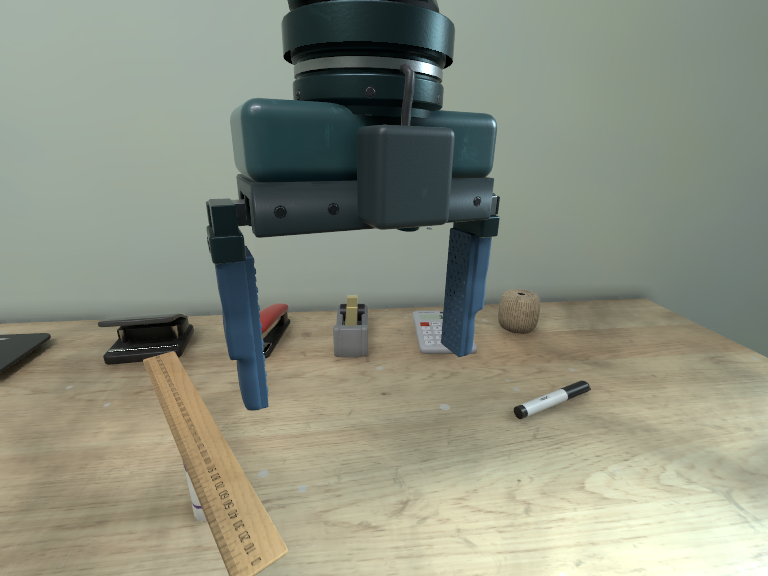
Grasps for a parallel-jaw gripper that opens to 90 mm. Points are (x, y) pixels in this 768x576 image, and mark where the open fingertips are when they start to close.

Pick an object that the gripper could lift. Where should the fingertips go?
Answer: [[542, 391], [571, 412]]

